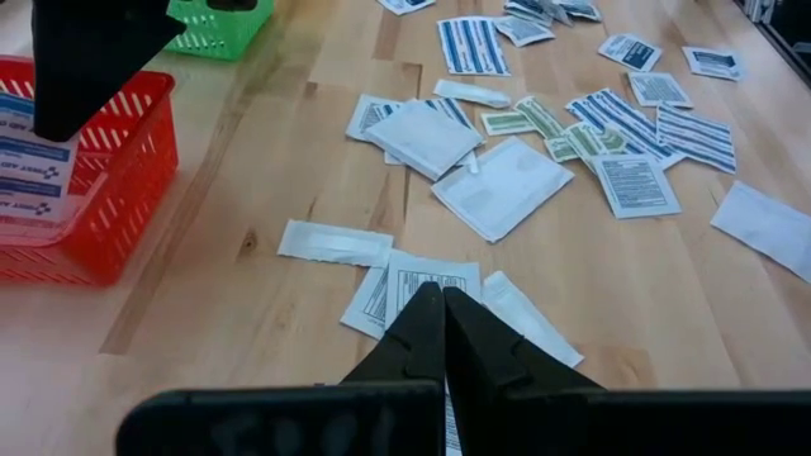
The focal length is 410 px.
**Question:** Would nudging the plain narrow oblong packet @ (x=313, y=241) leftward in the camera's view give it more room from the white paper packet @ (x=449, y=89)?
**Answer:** yes

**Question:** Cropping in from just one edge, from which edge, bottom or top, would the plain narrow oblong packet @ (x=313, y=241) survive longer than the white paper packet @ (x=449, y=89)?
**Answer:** top

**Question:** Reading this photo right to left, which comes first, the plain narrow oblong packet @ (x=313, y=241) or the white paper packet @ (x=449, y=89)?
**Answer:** the white paper packet

